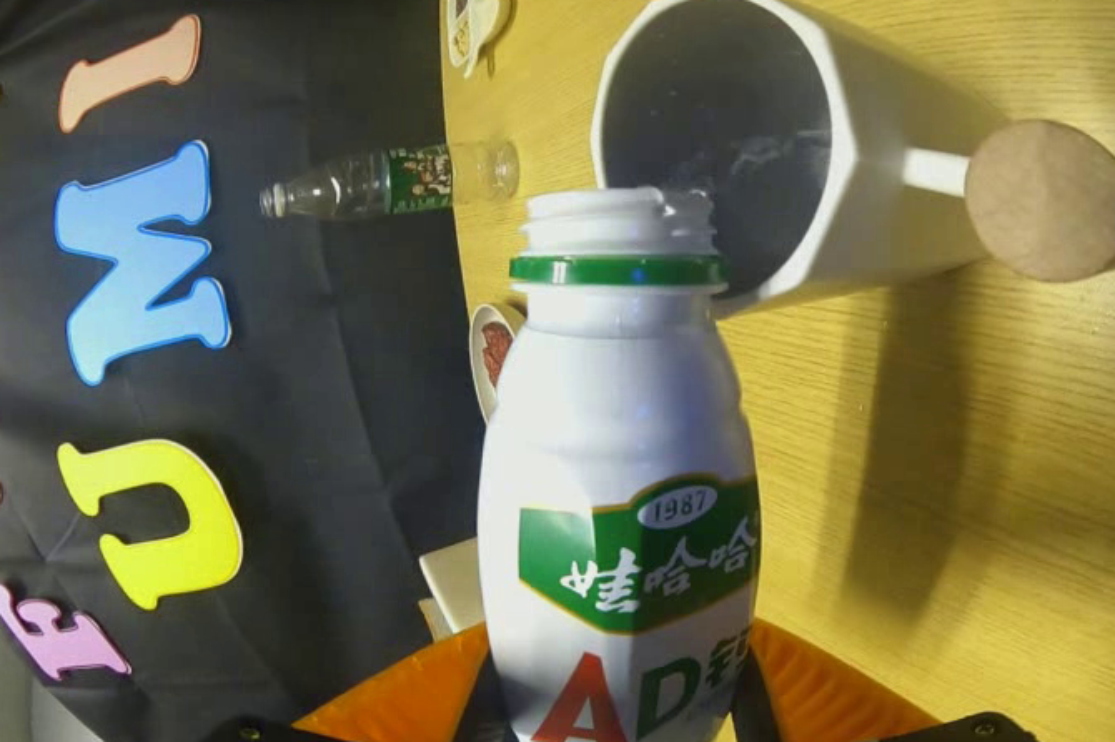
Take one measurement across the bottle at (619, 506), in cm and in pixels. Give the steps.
Real size ≈ 5.0 cm
Edge pixels: (480, 506), (758, 506)
Size in pixels = 758 - 480 = 278 px
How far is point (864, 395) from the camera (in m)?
0.222
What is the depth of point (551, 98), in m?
0.342
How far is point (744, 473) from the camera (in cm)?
9.4
